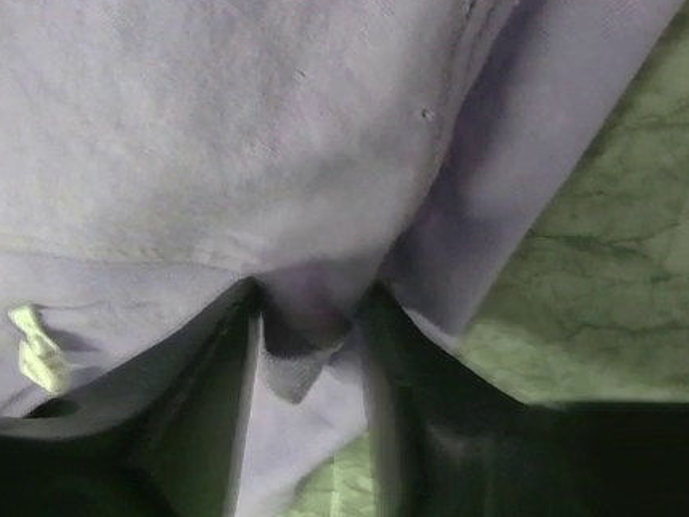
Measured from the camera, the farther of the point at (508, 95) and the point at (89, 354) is the point at (89, 354).
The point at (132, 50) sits 10.5 centimetres from the camera.
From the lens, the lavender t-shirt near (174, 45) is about 10.2 centimetres away.
